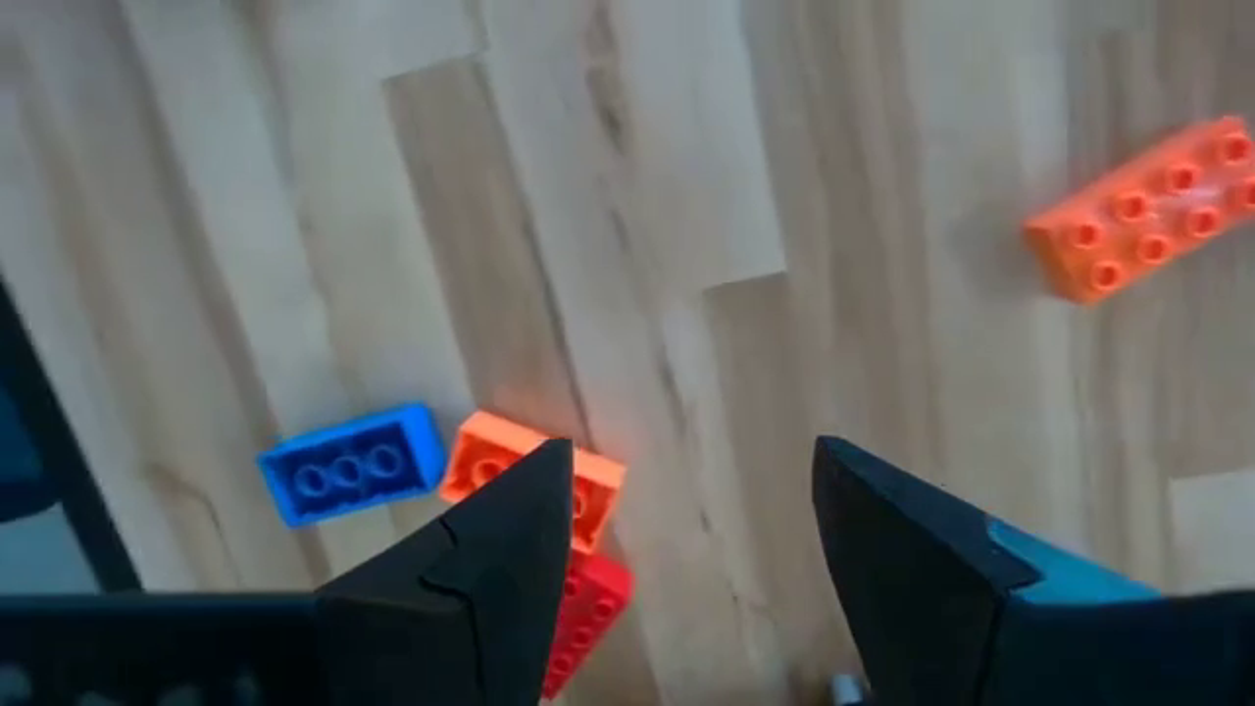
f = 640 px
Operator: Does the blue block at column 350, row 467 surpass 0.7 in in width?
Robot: Yes.
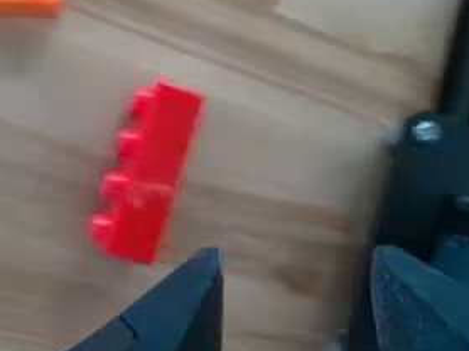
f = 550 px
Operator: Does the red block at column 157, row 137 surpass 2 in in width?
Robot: No.
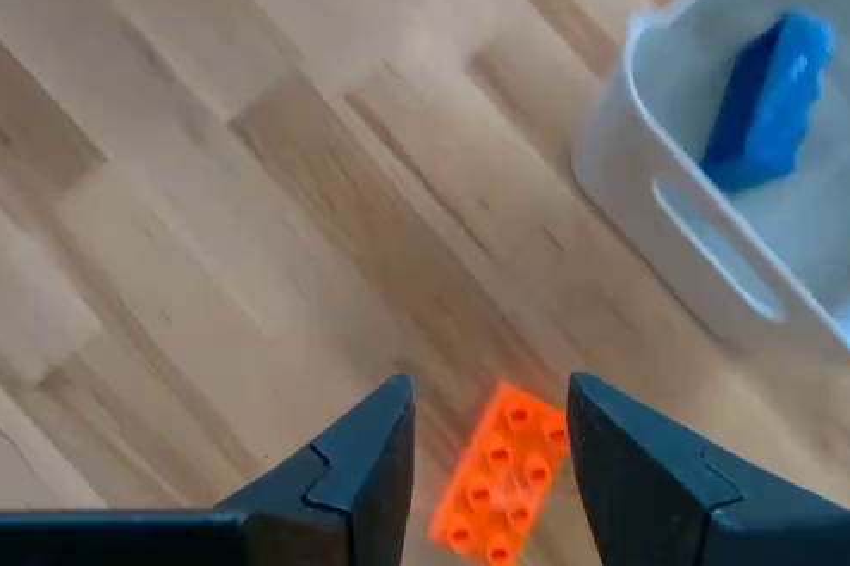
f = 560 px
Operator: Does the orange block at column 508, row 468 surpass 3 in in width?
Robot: No.
